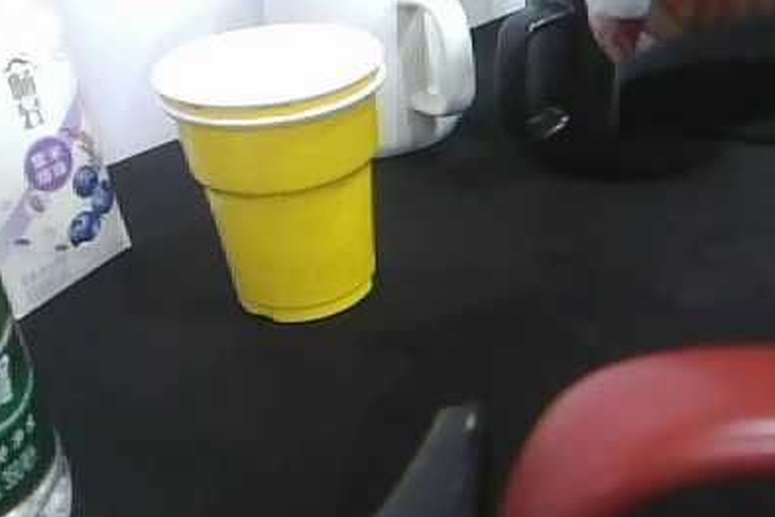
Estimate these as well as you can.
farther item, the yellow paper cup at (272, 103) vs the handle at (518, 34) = handle
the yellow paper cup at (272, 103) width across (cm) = 6
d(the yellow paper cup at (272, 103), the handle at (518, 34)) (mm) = 129
